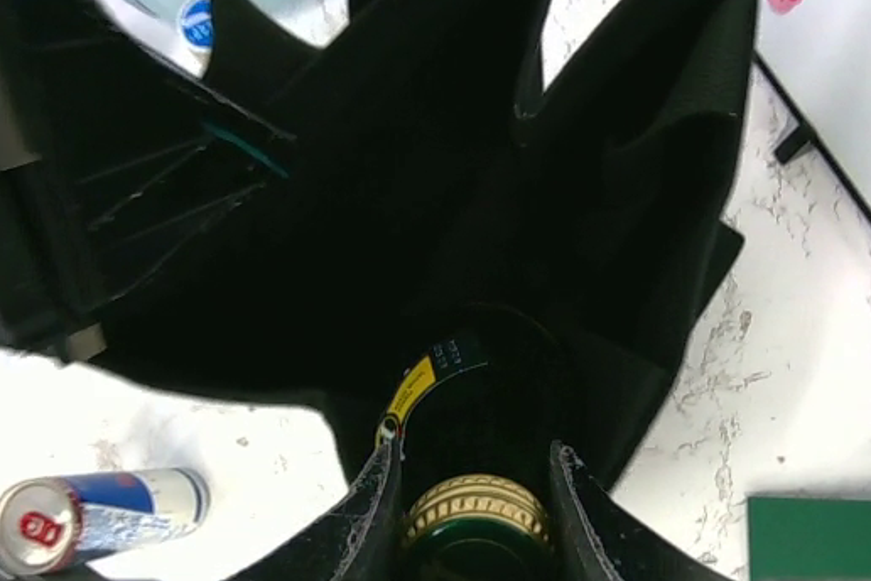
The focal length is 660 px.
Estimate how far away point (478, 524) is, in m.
0.101
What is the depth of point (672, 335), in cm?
19.8
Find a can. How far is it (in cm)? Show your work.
Position in the image: (51, 522)
Endpoints: (90, 475), (104, 555)
Span in the image = √((104 − 90)² + (555 − 475)²) = 81 px
Real span ≈ 4.8 cm
Distance = focal length × real span / span in the image = 660 × 4.8 / 81 = 39.1 cm
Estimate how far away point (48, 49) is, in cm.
13.1
